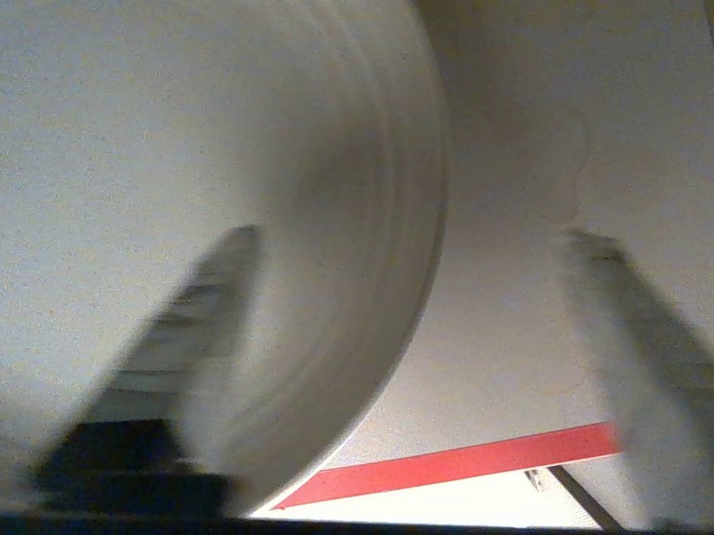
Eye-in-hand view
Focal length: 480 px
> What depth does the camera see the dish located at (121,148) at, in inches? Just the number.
6.2
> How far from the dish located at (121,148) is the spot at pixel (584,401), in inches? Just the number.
6.6
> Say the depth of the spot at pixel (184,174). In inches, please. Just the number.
6.2
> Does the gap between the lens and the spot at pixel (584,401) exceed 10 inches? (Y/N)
N.
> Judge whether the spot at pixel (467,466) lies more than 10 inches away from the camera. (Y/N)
N.
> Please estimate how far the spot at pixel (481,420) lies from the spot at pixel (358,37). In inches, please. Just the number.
4.9
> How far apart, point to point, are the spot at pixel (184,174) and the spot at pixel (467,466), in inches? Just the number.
5.1
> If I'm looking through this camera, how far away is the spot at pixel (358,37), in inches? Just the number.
5.7
